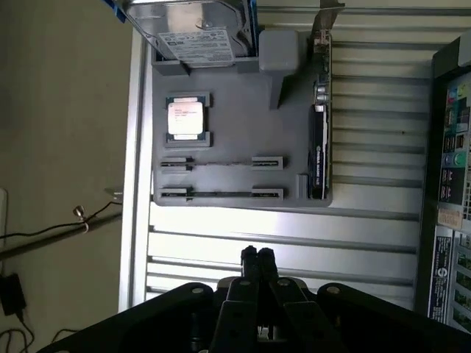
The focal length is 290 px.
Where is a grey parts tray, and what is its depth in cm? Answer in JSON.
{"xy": [223, 174], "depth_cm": 34.7}
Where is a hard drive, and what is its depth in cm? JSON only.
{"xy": [200, 33], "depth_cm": 25.5}
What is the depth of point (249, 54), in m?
0.31
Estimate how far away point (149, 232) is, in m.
0.37
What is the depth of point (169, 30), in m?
0.25
